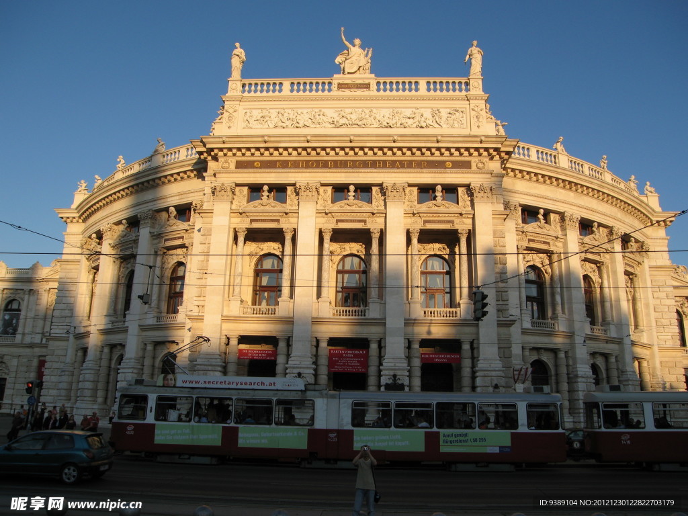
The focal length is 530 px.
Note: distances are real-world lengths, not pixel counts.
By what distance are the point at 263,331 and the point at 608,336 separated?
23515 mm

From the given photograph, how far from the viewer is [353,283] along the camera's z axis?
33.2 metres

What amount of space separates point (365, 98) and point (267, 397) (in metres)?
20.7

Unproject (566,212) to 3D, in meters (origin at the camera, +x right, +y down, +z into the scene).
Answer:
(15.35, -3.13, 36.66)

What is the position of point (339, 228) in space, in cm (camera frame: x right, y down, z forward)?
(-26, -180, 3192)

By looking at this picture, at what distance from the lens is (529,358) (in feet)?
111

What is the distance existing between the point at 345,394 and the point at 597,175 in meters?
29.3

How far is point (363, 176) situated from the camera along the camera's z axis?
3228 cm

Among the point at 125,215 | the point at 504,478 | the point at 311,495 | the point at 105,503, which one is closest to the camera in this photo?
the point at 105,503

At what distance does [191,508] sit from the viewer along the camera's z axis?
1162 centimetres

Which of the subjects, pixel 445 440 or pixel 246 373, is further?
pixel 246 373

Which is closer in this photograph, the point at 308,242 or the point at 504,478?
the point at 504,478

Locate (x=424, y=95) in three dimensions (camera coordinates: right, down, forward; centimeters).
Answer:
(507, -1024, 3347)

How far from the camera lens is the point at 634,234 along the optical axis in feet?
135

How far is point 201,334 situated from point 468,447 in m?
17.1

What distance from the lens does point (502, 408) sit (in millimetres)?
20438

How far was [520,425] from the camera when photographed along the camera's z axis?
66.2ft

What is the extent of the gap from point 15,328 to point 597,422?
182 feet

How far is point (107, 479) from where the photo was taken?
49.8 feet

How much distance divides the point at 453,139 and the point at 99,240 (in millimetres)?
30270

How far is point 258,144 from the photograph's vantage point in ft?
106

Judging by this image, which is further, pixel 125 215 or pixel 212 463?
pixel 125 215

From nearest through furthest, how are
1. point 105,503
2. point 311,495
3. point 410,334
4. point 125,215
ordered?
point 105,503
point 311,495
point 410,334
point 125,215
